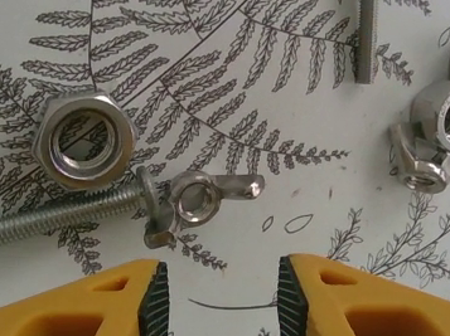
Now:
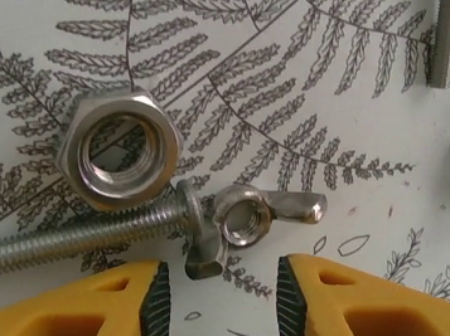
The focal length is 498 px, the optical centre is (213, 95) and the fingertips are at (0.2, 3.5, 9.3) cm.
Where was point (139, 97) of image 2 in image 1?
[98, 96]
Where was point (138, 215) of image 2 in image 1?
[103, 197]
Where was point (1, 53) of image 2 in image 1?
out of view
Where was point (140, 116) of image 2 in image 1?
[100, 112]
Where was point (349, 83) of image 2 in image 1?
[285, 82]
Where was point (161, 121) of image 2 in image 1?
[118, 116]
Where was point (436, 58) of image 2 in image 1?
[361, 58]
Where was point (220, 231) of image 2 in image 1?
[174, 209]
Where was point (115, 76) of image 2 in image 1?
[80, 81]
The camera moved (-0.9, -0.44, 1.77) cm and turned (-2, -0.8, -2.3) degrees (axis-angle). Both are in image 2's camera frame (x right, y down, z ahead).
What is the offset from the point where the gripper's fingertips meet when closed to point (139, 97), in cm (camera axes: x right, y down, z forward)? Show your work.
In image 1: (98, 96)
Lens distortion: small
Corrected for the turn = (98, 96) rotated by (2, 0.8, 2.3) degrees = (106, 74)
Parallax in x = 106 - 139 = -33 px
Pixels from centre = 106 - 213 = -107 px
Depth = (focal length · move right - pixels from centre · move ahead) / parallax = (498 · (-0.9) - (-107) · 1.77) / (-33) = (-448.2 - (-189.39)) / (-33) = -258.81 / (-33) = 7.8 cm
Right of the camera = (x - centre x) · depth / focal length = (139 - 213) · 7.8 / 498 = -1.2 cm
Down from the camera = (y - centre y) · depth / focal length = (97 - 95) · 7.8 / 498 = 0.0 cm
From the fingertips = (right, down, depth) - fingertips = (-1.2, 0.0, 7.8) - (0.2, 3.5, 9.3) = (-1.4, -3.5, -1.5) cm
Between the fingers? no
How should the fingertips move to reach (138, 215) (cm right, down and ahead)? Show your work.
In image 1: (103, 197)
Lens distortion: small
Corrected for the turn = (103, 197) rotated by (2, 0.8, 2.3) degrees = (107, 174)
Parallax in y = 174 - 215 = -41 px
Pixels from centre = 174 - 95 = 79 px
Depth = (focal length · move down - pixels from centre · move ahead) / parallax = (498 · (-0.44) - 79 · 1.77) / (-41) = (-219.12 - 139.83) / (-41) = -358.95 / (-41) = 8.8 cm
Right of the camera = (x - centre x) · depth / focal length = (138 - 213) · 8.8 / 498 = -1.3 cm
Down from the camera = (y - centre y) · depth / focal length = (215 - 95) · 8.8 / 498 = 2.1 cm
From the fingertips = (right, down, depth) - fingertips = (-1.3, 2.1, 8.8) - (0.2, 3.5, 9.3) = (-1.5, -1.4, -0.5) cm
Between the fingers? maybe
